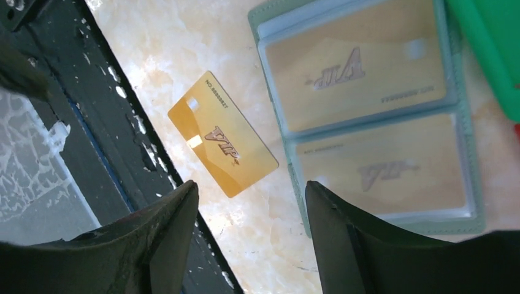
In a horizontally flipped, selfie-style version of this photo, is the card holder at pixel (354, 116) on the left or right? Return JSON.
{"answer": "left"}
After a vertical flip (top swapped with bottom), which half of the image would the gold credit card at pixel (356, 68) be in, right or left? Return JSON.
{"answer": "right"}
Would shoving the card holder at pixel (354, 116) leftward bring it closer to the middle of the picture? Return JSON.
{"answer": "yes"}
